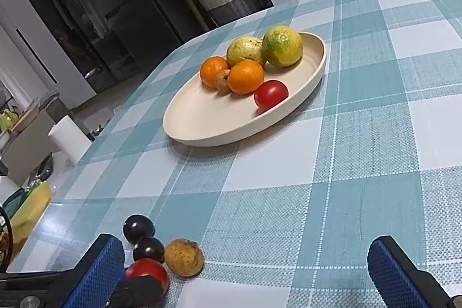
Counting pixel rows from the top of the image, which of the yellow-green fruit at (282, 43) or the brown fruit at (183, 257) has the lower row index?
the yellow-green fruit
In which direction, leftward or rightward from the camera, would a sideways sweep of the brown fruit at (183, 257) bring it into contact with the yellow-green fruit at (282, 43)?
rightward
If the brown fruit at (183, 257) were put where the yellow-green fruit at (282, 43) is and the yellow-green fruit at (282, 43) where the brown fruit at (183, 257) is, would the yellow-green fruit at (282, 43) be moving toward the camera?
yes
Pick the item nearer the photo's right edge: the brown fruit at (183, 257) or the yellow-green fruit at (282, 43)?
the yellow-green fruit
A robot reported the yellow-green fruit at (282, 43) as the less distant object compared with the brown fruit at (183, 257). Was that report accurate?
no
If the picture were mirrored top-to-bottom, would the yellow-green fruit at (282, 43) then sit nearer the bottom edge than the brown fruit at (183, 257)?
yes
